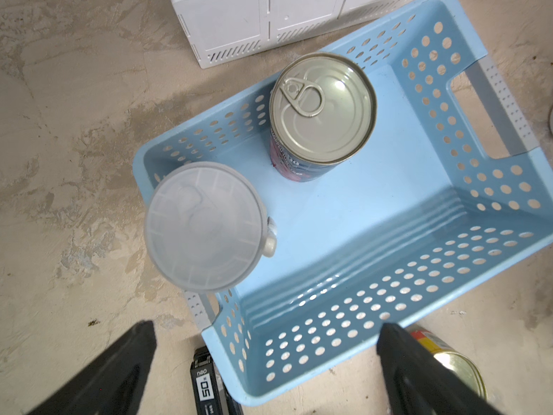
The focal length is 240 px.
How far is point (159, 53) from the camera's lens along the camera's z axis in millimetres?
268

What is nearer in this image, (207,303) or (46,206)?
(207,303)

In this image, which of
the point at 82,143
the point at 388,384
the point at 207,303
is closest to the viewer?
the point at 388,384

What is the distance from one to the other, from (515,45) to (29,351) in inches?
25.09

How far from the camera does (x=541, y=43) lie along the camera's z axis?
0.912ft

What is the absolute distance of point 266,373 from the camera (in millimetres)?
203

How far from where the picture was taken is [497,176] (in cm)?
22.2

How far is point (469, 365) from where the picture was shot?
22.8 cm

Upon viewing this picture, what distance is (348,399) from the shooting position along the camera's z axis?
0.870 feet

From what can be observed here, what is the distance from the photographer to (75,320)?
0.850 feet

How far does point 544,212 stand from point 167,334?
14.42 inches

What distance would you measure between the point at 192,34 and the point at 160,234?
192mm

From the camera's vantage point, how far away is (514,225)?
0.715 feet

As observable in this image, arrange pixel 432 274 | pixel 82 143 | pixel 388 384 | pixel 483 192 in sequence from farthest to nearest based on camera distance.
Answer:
pixel 82 143 > pixel 483 192 > pixel 432 274 > pixel 388 384

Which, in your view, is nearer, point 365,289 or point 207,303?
point 207,303

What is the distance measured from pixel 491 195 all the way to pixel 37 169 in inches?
19.01

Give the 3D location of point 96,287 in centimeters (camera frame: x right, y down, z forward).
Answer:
(-20.1, 8.3, 26.1)

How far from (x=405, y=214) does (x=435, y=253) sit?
1.84 inches

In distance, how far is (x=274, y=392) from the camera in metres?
0.183

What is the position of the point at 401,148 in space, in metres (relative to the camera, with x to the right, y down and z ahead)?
(0.141, -0.063, 0.271)

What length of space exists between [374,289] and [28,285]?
37.5 centimetres

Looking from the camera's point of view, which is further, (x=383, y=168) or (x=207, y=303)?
(x=383, y=168)

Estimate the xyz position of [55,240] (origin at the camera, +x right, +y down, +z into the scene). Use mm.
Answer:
(-249, 35, 261)
